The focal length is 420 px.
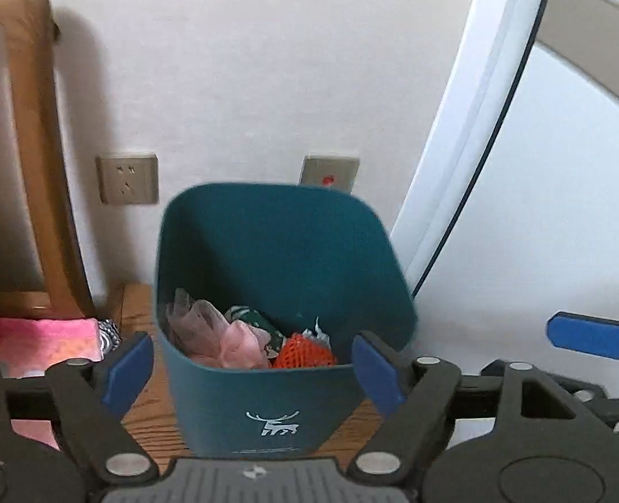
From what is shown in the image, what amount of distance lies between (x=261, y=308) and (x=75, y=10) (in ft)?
1.40

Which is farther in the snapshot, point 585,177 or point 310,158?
point 310,158

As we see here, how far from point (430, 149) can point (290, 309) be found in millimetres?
302

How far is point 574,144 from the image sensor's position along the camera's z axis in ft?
1.26

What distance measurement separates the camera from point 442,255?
669mm

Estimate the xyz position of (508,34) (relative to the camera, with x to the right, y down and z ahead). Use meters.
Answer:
(0.246, -0.253, 0.420)

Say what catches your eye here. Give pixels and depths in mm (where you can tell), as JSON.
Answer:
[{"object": "wooden nightstand", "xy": [144, 404]}, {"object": "dark teal trash bin", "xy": [287, 268], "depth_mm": 509}]

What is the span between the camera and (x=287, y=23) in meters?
0.42

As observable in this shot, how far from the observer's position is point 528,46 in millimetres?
423

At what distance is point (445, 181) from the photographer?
59.0cm

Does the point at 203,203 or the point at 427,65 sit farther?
the point at 427,65

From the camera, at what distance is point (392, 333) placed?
36.5cm

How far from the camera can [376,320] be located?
41.5 centimetres

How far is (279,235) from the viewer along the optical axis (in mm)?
469

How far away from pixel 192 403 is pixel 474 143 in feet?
1.54

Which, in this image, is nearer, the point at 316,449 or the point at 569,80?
the point at 569,80

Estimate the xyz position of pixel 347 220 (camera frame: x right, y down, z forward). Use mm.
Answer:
(40, -32, 447)

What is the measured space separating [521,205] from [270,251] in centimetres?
31.4
